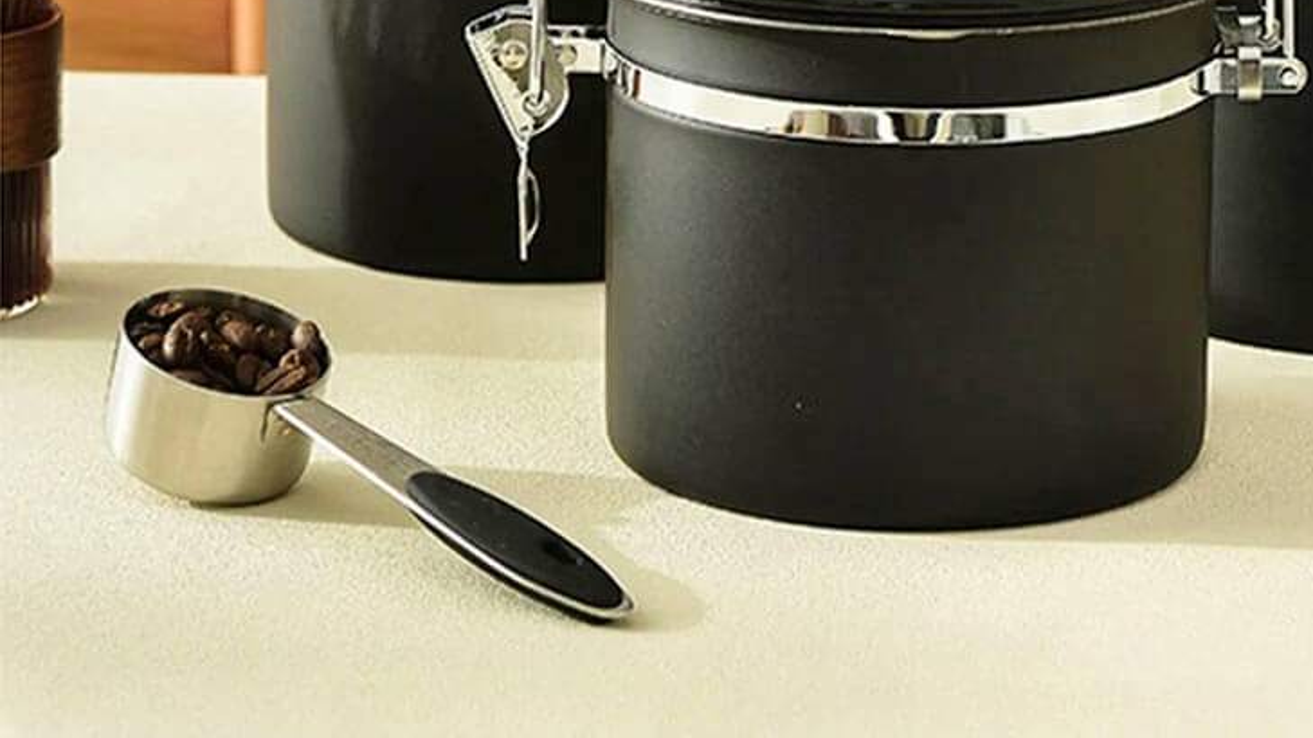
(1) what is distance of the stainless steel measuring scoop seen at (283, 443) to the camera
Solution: 88.8 centimeters
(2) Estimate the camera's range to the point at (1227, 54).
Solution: 90.0 centimeters
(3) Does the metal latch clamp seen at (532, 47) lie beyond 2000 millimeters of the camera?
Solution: no
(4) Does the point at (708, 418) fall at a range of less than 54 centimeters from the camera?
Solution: no
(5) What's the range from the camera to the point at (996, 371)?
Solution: 86.8 centimeters
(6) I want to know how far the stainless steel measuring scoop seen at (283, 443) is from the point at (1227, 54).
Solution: 19.8 centimeters
